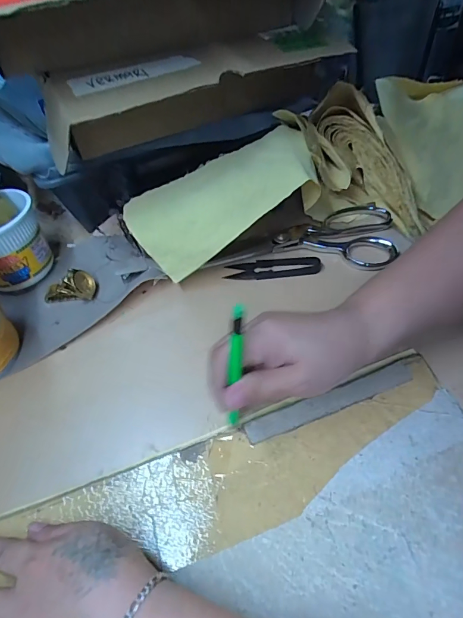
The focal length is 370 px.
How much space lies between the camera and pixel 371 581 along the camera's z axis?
215 millimetres

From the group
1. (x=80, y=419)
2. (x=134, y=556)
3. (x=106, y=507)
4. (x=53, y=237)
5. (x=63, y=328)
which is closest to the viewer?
(x=134, y=556)

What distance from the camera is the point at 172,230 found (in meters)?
0.343

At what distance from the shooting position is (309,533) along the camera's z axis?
0.764 ft

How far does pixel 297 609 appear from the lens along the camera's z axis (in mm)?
211

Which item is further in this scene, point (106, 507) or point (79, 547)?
point (106, 507)

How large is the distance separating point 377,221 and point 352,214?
3.1cm

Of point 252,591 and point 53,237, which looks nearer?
point 252,591

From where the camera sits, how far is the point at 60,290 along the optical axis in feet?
1.234

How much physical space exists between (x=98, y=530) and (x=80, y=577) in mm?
26

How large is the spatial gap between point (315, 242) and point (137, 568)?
314 mm

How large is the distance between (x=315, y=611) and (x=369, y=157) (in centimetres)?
41.1

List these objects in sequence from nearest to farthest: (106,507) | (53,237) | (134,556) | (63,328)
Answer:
1. (134,556)
2. (106,507)
3. (63,328)
4. (53,237)

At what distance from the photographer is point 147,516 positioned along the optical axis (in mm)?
248

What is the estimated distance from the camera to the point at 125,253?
41.4cm

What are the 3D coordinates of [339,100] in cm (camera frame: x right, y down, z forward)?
(11.4, -22.0, 38.8)

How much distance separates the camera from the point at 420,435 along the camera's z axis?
26.1cm

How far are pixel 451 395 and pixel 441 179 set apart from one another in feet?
1.012

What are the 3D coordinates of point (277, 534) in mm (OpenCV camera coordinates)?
(29, 144, 235)

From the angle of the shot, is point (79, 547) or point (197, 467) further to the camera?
point (197, 467)

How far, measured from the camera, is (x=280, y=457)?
26.3 cm

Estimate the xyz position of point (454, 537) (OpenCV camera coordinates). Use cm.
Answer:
(13.6, 13.9, 22.3)

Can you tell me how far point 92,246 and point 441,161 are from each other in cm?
45.0
